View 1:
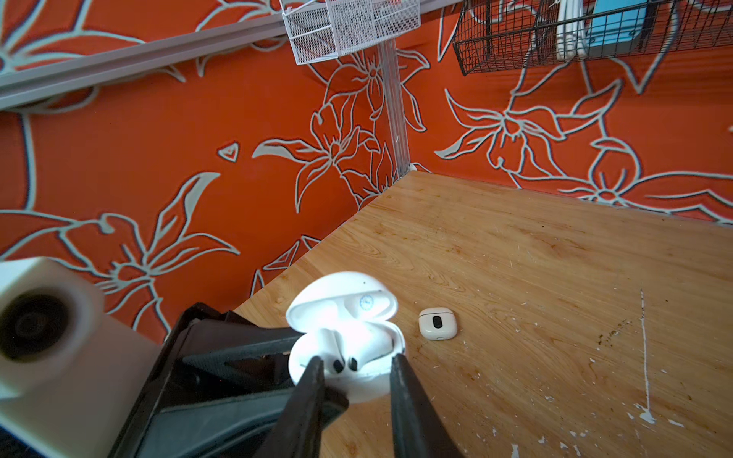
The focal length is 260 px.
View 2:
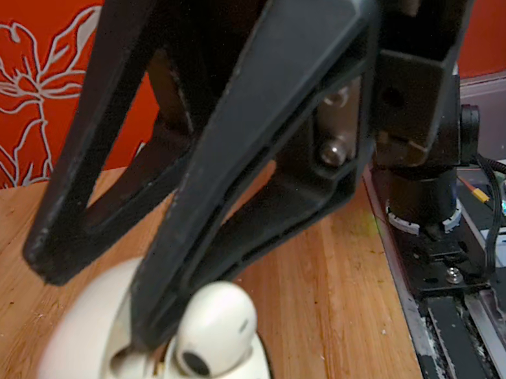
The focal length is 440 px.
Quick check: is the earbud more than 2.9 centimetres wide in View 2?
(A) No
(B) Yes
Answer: A
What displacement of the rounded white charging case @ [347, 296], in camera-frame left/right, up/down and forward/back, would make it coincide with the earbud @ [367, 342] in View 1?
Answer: 0.8 centimetres to the right / 1.5 centimetres down / 0.7 centimetres back.
